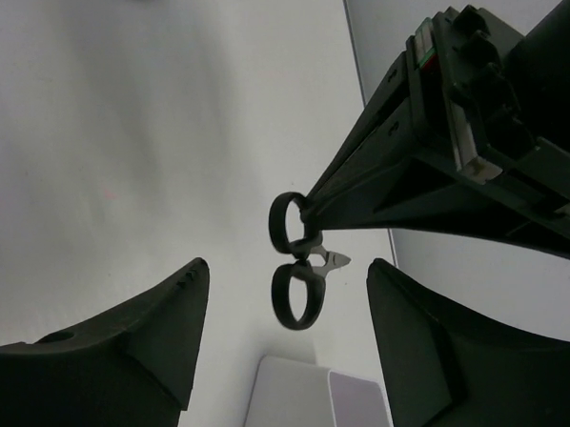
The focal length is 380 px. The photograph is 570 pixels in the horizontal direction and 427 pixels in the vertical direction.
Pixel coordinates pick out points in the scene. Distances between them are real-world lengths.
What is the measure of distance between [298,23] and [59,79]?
0.870ft

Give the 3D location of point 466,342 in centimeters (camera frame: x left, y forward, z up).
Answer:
(-3.3, 6.7, -2.3)

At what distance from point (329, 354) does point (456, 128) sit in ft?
1.15

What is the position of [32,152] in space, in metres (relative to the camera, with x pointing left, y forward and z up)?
(0.138, 0.205, 0.034)

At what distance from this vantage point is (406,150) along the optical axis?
117mm

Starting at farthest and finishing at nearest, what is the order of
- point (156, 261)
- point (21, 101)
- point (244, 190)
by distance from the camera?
point (244, 190)
point (156, 261)
point (21, 101)

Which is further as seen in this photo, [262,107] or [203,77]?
[262,107]

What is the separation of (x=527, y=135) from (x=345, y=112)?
386mm

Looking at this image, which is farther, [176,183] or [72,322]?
[176,183]

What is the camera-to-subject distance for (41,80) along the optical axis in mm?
210

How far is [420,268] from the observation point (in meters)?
0.59

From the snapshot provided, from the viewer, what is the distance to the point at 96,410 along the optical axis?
0.213 feet

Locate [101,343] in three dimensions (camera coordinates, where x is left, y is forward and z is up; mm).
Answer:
(35, 71, -24)

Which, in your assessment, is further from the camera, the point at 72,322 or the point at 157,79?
the point at 157,79

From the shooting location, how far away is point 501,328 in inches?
3.12

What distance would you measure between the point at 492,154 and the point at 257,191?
256 mm

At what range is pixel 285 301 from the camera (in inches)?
6.04

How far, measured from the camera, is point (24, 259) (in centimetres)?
19.9

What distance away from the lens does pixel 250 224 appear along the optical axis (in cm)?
32.7

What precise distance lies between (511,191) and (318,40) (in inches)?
14.61

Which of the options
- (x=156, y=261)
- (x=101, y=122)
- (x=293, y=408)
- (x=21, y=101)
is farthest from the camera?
(x=293, y=408)

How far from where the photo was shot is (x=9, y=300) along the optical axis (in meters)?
0.19

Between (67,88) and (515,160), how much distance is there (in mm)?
234
